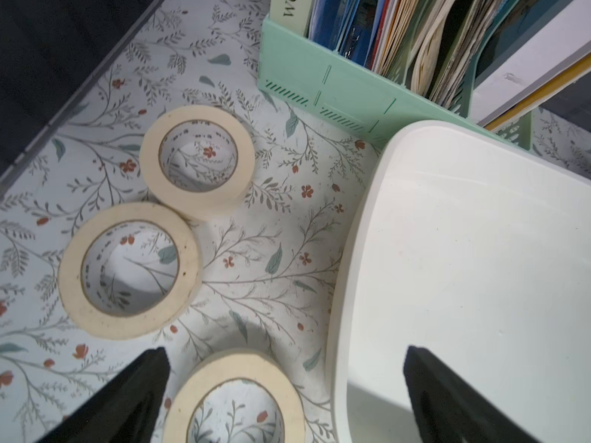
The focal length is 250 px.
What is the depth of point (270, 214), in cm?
29.8
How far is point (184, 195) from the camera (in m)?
0.252
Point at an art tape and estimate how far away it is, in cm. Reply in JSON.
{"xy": [197, 155], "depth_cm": 30.2}
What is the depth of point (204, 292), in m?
0.263
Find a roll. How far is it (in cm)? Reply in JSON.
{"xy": [247, 365], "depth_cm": 21.7}
